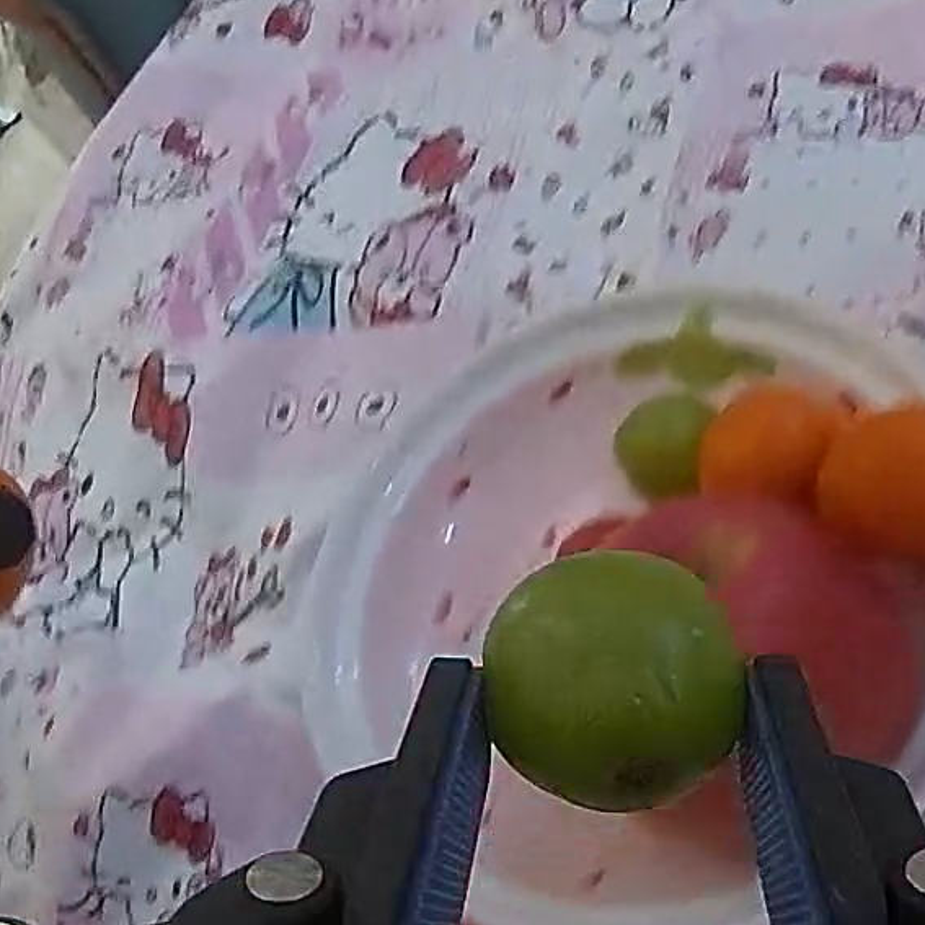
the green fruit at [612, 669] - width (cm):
3
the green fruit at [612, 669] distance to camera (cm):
11
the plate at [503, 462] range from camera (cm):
32
